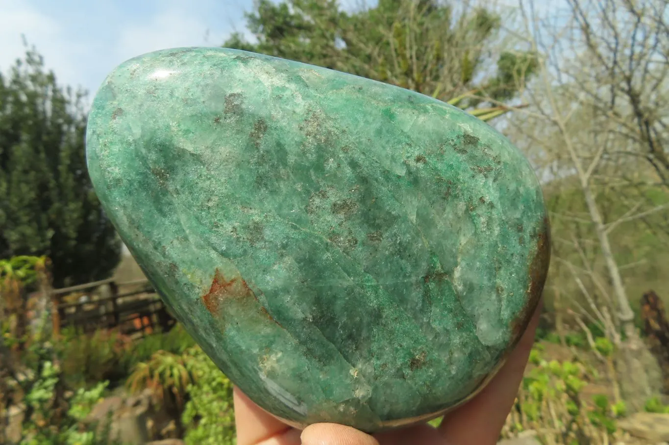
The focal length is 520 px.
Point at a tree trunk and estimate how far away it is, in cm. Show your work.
Location: (631, 348)
Opposite edges: (579, 169), (641, 408)
Size in pixels = sqrt((641 - 579)^2 + (408 - 169)^2) = 247 px
True size ≈ 224.8 cm
Distance from the camera = focal length * true size / size in pixels = 520 * 224.8 / 247 = 473.3 cm
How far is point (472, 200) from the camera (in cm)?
224.3
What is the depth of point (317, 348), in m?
2.186
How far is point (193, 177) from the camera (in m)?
2.186
